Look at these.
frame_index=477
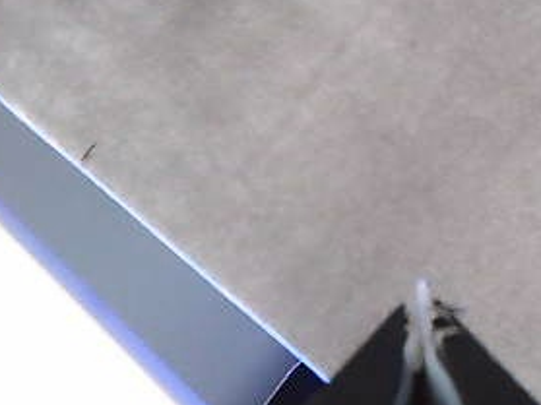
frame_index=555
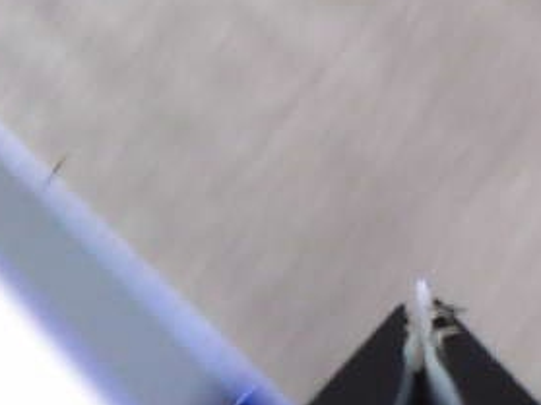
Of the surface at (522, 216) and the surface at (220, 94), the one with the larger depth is the surface at (220, 94).
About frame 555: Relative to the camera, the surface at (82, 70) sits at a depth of forty-one centimetres.
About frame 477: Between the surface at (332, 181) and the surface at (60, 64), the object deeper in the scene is the surface at (60, 64).
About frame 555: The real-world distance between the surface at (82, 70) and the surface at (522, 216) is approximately twenty-one centimetres.
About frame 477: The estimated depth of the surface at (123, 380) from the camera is thirty-six centimetres.
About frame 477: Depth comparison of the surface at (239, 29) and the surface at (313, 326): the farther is the surface at (239, 29).
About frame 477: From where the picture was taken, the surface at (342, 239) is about thirty-three centimetres away.
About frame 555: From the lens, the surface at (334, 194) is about thirty-four centimetres away.
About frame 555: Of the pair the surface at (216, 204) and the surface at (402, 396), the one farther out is the surface at (216, 204).
